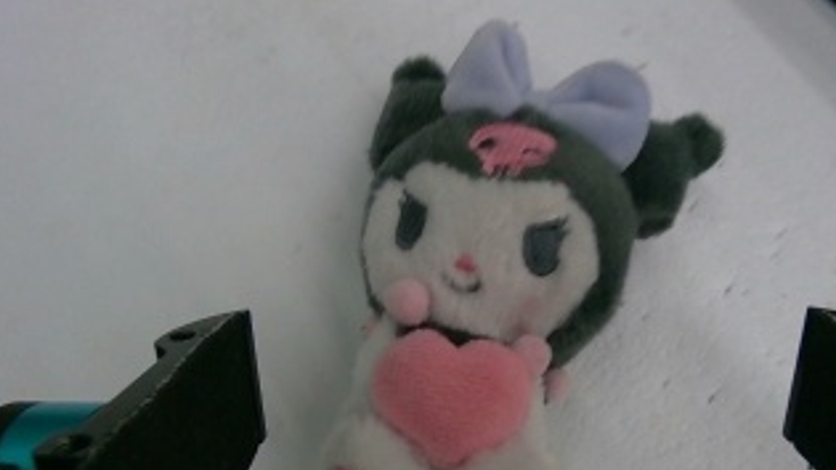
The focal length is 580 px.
which way does the pink heart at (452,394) move in the image to get to the little plush toy, up or down?
a) down b) up
b
Can you tell me if the pink heart is too wide for a gripper that opens to 4 cm?
a) No b) Yes
a
